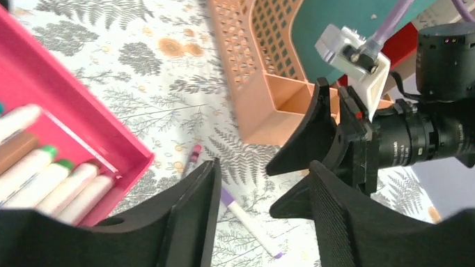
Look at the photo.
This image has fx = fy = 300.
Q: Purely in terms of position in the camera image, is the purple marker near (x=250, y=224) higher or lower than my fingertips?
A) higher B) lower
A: B)
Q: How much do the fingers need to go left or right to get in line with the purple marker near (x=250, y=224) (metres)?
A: left: 0.020 m
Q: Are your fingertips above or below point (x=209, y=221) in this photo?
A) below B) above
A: B)
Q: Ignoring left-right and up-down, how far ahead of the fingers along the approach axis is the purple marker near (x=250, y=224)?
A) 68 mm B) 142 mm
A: A)
